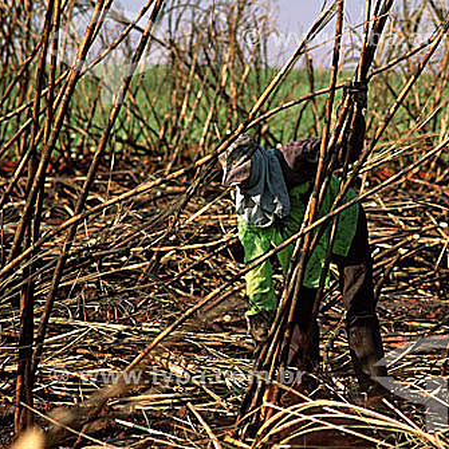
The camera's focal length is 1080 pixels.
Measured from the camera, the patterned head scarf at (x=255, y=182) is 4.81 meters away.
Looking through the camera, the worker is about 4.95 meters away.
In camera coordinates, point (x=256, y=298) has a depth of 4.91 meters.
